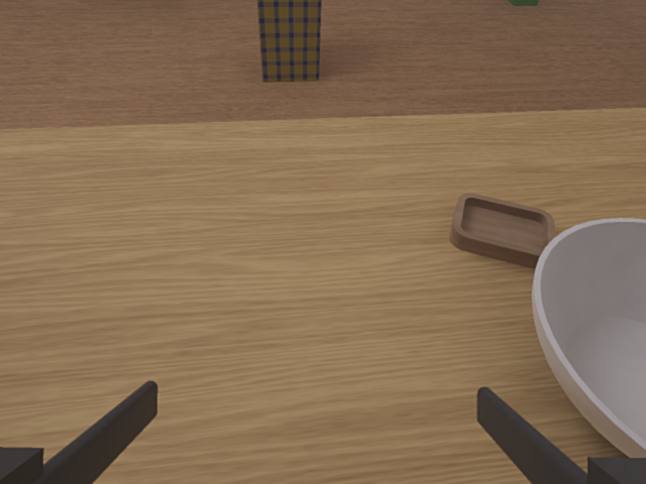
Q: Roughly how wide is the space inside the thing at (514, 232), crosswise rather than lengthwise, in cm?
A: 4.2
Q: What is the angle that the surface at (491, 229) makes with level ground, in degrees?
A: 0
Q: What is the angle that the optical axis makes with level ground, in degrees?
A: 46
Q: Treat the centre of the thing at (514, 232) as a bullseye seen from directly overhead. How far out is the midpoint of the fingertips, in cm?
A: 22.1
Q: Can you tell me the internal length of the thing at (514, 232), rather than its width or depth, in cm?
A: 6.0
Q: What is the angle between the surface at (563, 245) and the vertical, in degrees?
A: 17
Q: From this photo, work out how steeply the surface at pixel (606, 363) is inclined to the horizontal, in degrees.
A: 0
